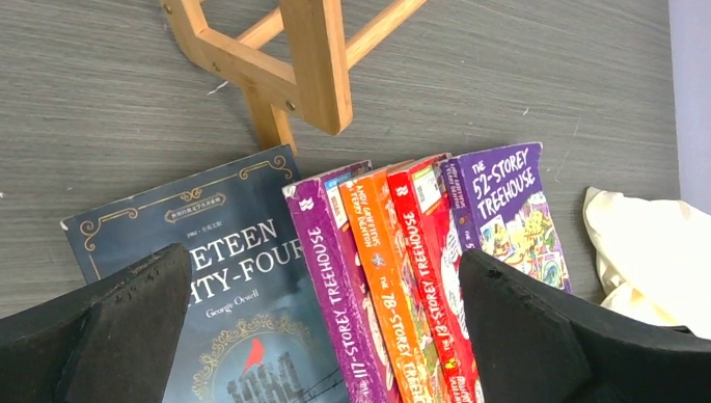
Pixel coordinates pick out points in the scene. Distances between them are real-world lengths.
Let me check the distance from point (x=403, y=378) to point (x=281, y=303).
94mm
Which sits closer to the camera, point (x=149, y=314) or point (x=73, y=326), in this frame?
point (x=73, y=326)
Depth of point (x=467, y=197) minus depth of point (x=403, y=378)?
98mm
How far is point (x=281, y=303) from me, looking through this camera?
304mm
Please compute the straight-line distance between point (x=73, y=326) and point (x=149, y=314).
33mm
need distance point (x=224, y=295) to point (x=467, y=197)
220mm
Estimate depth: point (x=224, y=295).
286mm
